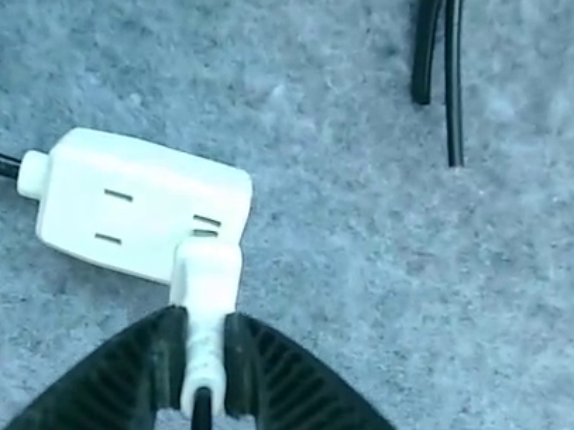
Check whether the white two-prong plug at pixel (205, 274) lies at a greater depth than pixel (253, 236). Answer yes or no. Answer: No
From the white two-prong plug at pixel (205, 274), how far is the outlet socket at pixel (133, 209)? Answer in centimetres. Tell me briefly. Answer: They're about 3 centimeters apart.
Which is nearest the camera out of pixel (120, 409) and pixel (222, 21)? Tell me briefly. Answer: Pixel (120, 409), I think.
